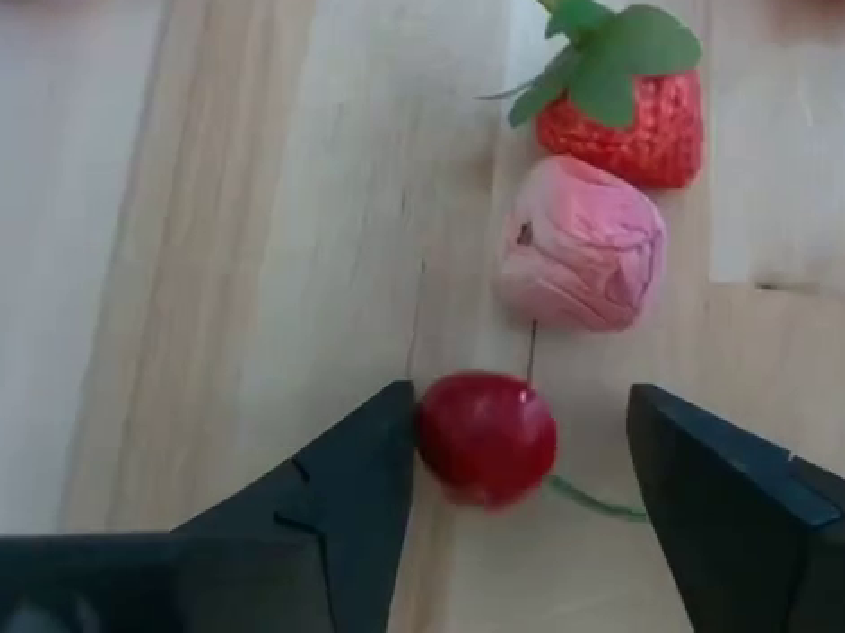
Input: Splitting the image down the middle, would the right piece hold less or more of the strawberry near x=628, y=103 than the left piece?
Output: more
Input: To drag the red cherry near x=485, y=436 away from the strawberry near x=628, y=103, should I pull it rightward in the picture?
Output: no
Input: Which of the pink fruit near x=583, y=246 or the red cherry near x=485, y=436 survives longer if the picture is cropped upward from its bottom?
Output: the pink fruit
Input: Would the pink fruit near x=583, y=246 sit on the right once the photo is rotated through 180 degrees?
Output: no
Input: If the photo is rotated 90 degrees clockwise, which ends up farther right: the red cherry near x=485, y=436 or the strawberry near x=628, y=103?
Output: the strawberry
